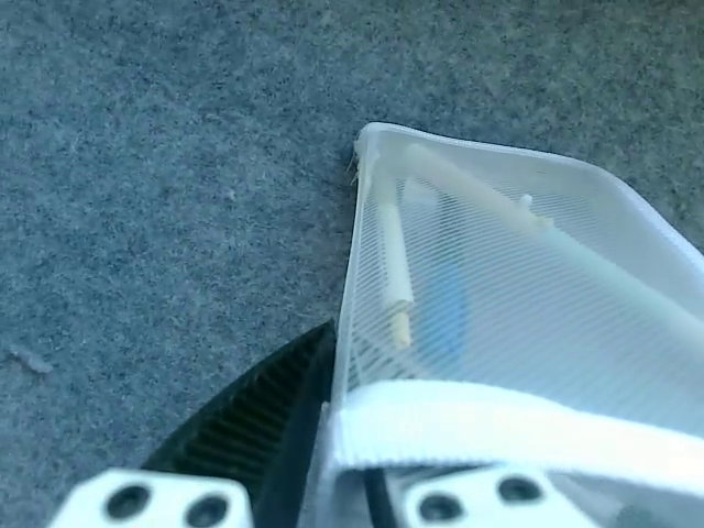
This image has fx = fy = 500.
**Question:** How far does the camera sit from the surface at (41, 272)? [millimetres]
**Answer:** 248

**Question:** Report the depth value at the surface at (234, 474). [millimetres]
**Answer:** 84

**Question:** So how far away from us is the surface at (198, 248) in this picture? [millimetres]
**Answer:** 255

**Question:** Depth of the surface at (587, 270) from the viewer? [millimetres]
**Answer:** 248

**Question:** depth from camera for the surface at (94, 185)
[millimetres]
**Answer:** 255

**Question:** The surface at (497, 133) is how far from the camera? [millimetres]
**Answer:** 268

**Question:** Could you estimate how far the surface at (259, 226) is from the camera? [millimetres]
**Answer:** 258

